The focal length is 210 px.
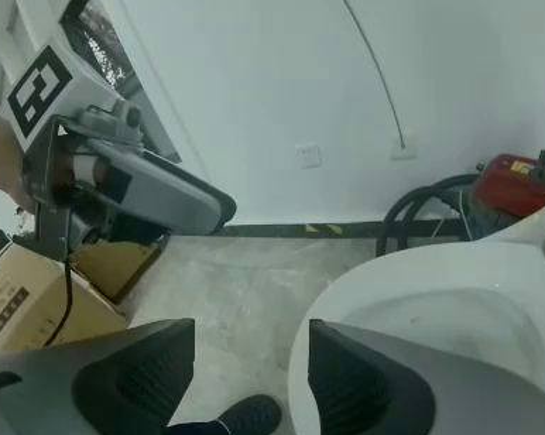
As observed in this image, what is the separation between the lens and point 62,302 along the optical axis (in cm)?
57.6

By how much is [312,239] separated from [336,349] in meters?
0.96

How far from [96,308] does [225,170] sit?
885mm

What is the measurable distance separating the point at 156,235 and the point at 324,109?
26.57 inches

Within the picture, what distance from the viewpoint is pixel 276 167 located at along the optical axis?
34.07 inches

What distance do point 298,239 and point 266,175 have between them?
1.171 feet

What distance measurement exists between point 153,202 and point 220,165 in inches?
34.89

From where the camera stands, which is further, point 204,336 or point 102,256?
point 102,256

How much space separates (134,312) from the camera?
3.029ft

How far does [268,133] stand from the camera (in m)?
0.78

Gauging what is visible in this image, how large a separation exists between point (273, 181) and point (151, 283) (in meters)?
0.89

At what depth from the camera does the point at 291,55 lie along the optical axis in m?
0.58

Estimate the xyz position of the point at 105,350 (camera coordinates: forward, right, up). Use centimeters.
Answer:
(4.7, -5.0, -4.1)

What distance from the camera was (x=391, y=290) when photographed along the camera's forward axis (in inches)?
12.47

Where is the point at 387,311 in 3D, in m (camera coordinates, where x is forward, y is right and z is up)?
(0.325, 0.195, -0.156)

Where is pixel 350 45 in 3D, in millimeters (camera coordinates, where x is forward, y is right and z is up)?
(513, 239, 498)

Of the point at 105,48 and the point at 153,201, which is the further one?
the point at 105,48

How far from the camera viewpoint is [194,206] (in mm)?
119

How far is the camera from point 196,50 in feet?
2.08

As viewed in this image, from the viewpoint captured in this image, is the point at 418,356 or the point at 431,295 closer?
the point at 418,356

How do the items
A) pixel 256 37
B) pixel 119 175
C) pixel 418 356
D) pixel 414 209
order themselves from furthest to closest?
pixel 414 209, pixel 256 37, pixel 119 175, pixel 418 356

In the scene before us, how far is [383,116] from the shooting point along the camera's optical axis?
24.30 inches

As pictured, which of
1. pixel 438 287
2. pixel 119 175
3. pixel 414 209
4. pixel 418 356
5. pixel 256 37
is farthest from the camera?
pixel 414 209
